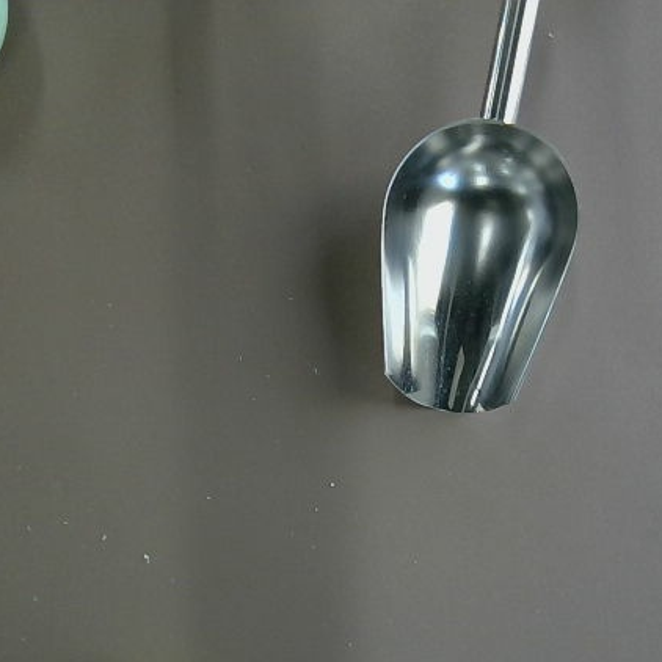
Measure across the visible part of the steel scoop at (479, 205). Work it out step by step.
Real span ≈ 9.4 cm
Endpoints: (385, 205), (576, 205)
Span in pixels = 576 − 385 = 191 px
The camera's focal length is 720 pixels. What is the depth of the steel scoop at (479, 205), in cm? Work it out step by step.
Distance = focal length × real span / span in pixels = 720 × 9.4 / 191 = 35.4 cm
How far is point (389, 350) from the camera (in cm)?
37.6
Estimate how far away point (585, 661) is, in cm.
38.0
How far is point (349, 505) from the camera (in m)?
0.396
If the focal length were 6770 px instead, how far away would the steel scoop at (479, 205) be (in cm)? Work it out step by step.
Distance = focal length × real span / span in pixels = 6770 × 9.4 / 191 = 333.2 cm
